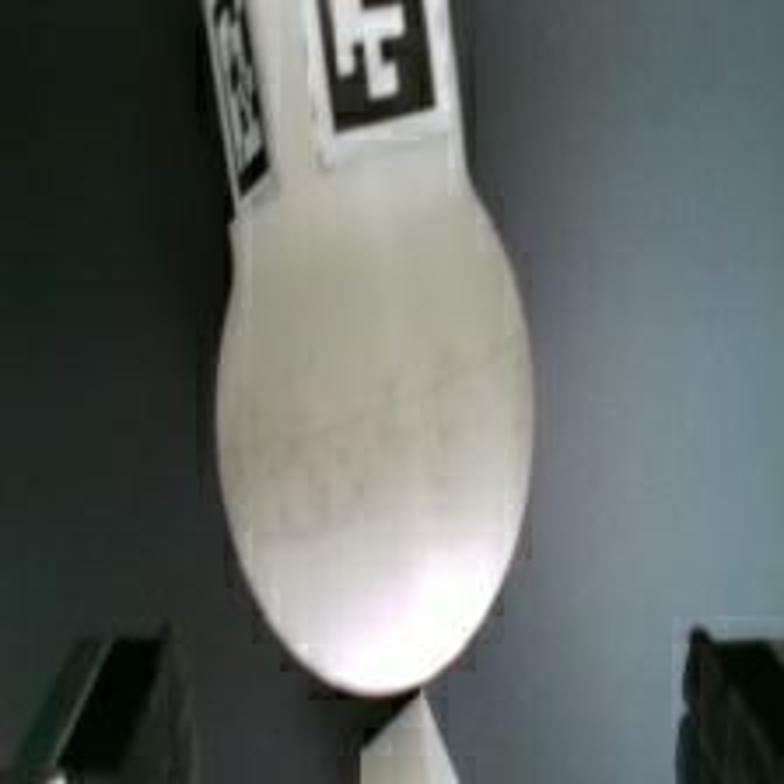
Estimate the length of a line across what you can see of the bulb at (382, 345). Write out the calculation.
Real size ≈ 5.2 cm
Opposite edges: (223, 349), (527, 342)
Size in the image = √((527 − 223)² + (349 − 342)²) = 304 px
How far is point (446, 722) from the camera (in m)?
0.155
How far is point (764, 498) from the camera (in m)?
0.149
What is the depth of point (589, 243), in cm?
13.7
